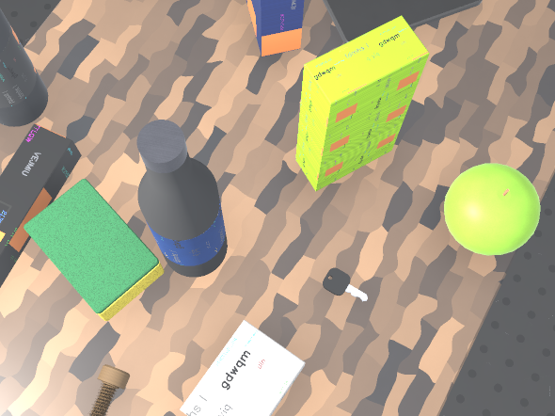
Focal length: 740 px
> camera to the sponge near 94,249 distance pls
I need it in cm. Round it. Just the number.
64
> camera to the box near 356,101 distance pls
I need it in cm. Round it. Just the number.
55
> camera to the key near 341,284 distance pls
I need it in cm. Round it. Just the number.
67
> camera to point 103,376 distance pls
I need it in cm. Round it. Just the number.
62
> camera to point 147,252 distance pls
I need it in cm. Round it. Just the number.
64
